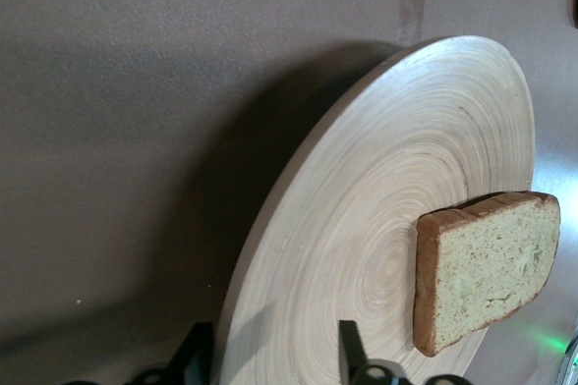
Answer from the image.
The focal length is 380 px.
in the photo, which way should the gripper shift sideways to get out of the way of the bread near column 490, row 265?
left
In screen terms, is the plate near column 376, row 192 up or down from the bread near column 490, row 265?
up
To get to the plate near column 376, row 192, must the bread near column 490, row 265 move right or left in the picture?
left
